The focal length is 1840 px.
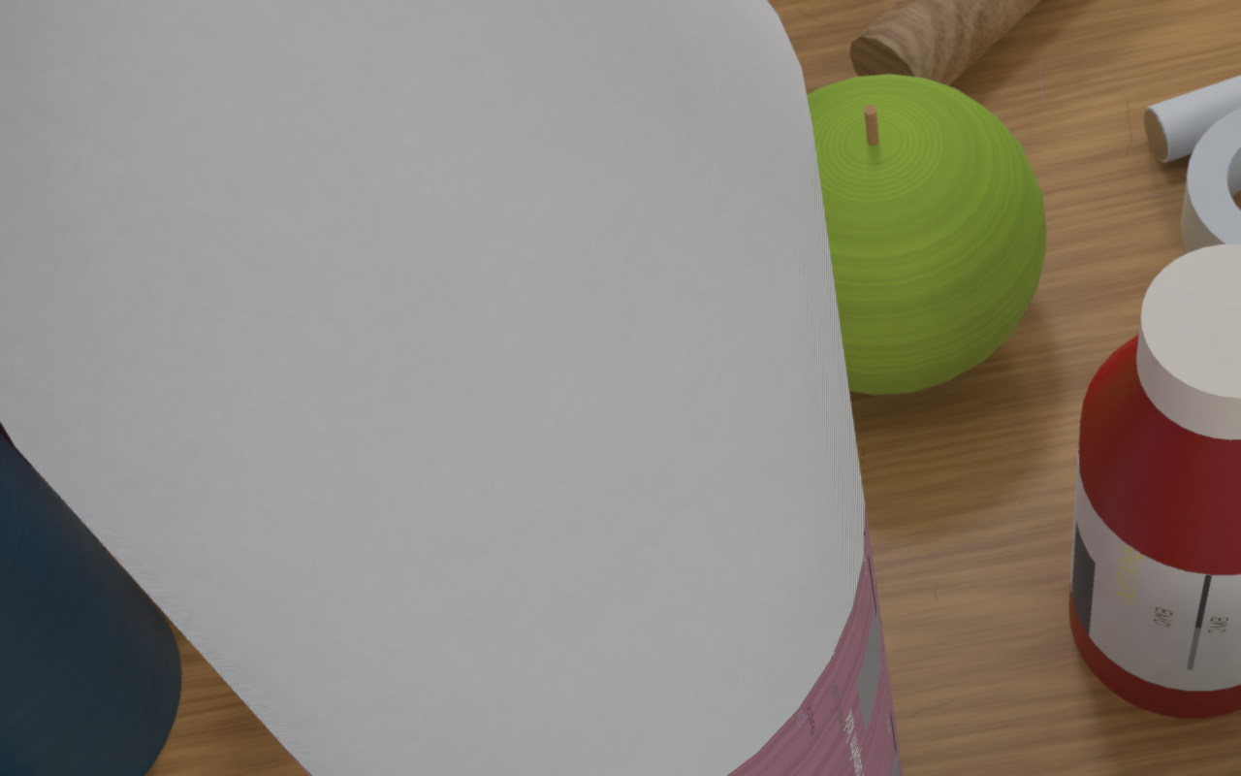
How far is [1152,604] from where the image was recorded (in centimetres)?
34.1

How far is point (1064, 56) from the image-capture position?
1.566ft

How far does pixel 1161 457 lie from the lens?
31.1cm

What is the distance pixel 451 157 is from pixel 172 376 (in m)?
0.03

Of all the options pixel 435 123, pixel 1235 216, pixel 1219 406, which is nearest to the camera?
pixel 435 123

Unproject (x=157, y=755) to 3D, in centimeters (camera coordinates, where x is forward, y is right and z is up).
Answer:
(41.6, -10.5, -8.3)

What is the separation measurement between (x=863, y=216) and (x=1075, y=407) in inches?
3.07

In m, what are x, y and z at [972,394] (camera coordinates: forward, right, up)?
(0.429, 0.082, -0.001)

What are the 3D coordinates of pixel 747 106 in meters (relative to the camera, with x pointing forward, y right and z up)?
(0.170, 0.012, 0.026)

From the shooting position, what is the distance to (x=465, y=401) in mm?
156

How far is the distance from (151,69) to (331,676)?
7.0 centimetres

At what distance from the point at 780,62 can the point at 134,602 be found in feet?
0.89

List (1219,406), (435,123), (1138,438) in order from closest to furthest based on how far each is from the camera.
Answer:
(435,123) → (1219,406) → (1138,438)

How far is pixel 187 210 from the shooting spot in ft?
0.48

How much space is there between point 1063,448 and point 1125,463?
0.328 ft

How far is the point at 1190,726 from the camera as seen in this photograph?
0.38m

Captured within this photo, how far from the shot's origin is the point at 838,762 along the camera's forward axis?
0.26m

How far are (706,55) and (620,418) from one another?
0.03 m

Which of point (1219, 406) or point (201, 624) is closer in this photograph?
point (201, 624)

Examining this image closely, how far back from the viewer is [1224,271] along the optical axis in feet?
0.99

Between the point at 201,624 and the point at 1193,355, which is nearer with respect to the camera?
the point at 201,624

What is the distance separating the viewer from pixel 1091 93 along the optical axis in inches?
18.48
